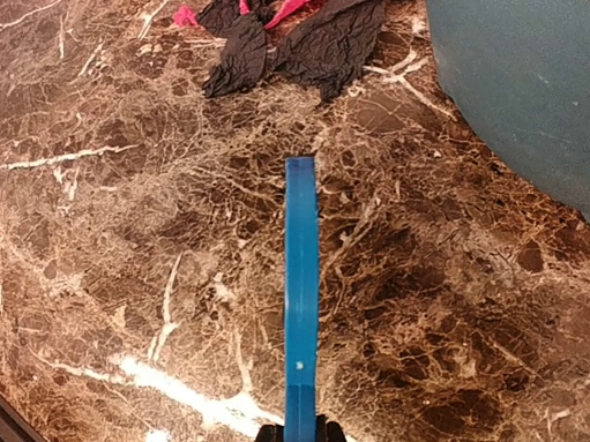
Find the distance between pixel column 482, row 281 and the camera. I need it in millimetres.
about 191 mm
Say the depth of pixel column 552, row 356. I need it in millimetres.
about 170 mm
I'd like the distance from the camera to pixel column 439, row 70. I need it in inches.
about 8.3 in
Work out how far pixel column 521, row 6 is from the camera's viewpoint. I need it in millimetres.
about 86 mm
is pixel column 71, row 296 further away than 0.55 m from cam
no
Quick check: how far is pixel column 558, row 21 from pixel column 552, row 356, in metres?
about 0.168 m
